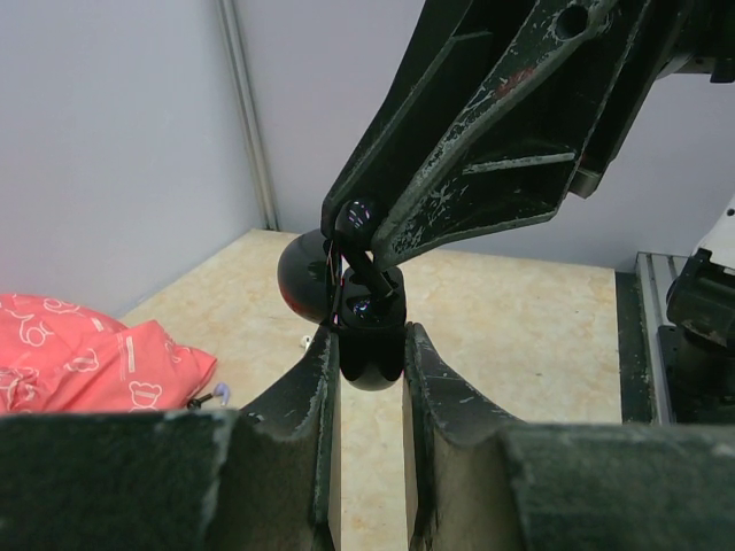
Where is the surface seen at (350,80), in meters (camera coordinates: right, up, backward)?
(-0.040, 0.343, -0.785)

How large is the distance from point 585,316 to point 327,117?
56.2 centimetres

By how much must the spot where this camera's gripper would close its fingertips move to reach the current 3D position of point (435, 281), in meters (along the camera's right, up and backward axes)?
(0.098, 0.010, -0.566)

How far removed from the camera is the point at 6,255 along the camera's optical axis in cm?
55.8

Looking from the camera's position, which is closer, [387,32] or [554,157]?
[554,157]

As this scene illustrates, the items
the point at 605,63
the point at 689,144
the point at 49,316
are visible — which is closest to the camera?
the point at 605,63

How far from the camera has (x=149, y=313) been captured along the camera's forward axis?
70.4 centimetres

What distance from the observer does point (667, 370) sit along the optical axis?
0.488m

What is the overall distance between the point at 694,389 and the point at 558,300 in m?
0.218

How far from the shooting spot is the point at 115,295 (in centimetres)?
70.5

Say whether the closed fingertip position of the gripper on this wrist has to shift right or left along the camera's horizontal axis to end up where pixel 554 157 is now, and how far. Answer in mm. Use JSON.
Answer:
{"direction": "right", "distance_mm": 56}

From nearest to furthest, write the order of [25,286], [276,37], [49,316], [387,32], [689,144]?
[49,316], [25,286], [689,144], [387,32], [276,37]

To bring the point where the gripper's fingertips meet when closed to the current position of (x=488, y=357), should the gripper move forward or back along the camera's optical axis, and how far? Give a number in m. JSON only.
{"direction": "forward", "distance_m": 0.401}

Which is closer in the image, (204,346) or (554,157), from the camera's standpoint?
(554,157)

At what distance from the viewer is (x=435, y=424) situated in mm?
73

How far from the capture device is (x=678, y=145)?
637 millimetres

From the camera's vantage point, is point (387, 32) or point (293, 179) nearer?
point (387, 32)

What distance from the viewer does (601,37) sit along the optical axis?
12.6cm

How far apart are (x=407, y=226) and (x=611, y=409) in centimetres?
44.6

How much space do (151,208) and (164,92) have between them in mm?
190

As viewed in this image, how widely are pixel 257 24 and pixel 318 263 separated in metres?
0.834

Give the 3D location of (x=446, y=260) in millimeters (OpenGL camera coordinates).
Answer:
(126, 28, -780)

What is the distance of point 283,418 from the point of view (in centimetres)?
7.6

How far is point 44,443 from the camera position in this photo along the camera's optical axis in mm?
34

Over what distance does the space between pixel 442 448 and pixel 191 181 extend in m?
0.839

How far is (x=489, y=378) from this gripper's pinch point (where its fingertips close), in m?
0.407

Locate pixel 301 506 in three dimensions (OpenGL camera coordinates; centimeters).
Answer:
(-1.1, -3.6, -7.0)
